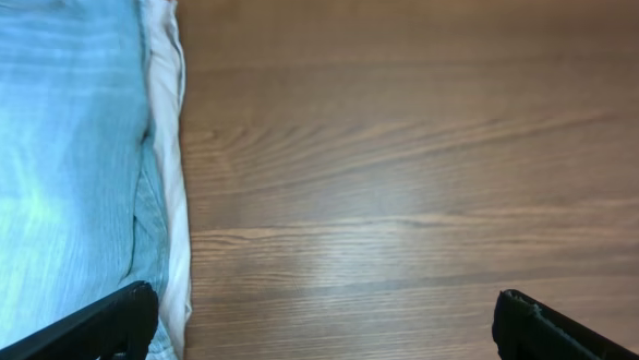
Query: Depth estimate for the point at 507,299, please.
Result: 89 millimeters
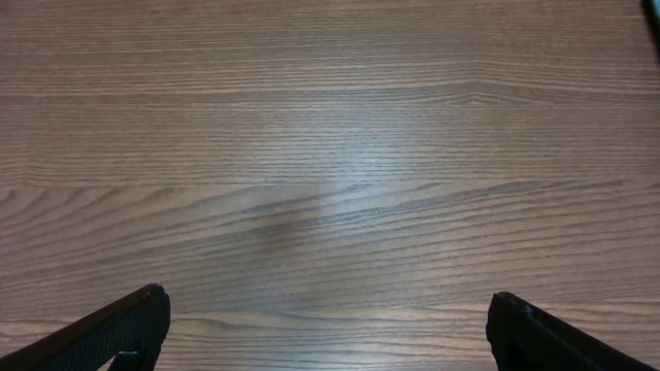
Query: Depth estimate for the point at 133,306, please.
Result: 79 millimeters
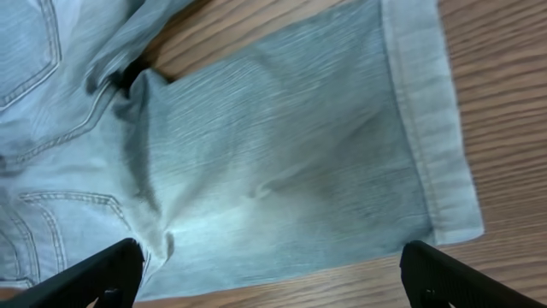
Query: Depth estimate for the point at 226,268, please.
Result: 289 millimeters
